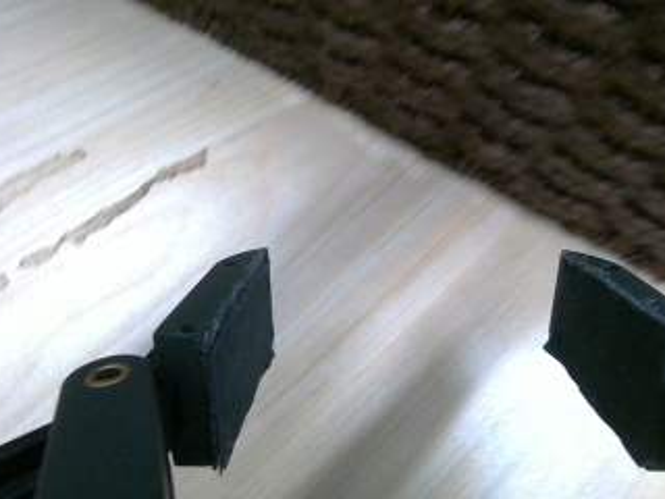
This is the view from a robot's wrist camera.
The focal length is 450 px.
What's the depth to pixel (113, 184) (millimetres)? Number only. 151
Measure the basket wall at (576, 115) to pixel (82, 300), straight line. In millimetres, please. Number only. 148
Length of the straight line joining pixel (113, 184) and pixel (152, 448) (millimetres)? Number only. 117
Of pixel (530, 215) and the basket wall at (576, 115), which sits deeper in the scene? pixel (530, 215)
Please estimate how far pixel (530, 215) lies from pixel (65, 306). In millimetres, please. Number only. 149
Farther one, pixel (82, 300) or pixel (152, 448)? pixel (82, 300)
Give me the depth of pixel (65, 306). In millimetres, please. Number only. 136
